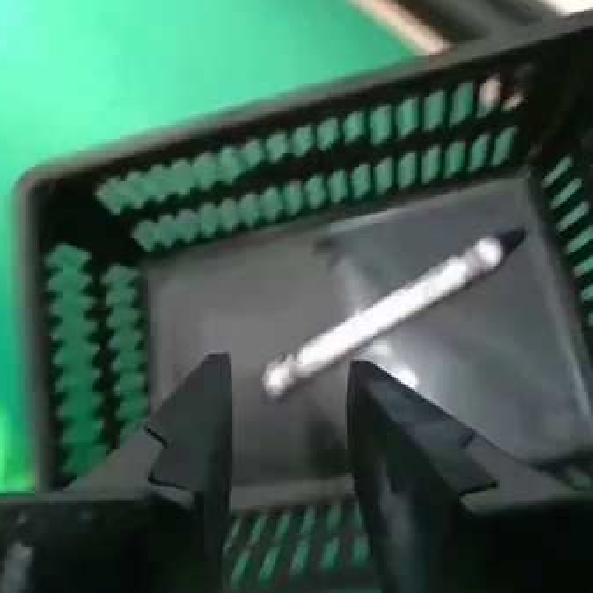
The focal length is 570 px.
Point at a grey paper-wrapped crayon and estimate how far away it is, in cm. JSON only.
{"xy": [384, 315], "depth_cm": 16.5}
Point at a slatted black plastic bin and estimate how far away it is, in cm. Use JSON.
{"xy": [92, 305], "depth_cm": 16.8}
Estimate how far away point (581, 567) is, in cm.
4.1
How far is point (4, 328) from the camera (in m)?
0.210
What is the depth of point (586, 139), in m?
0.143
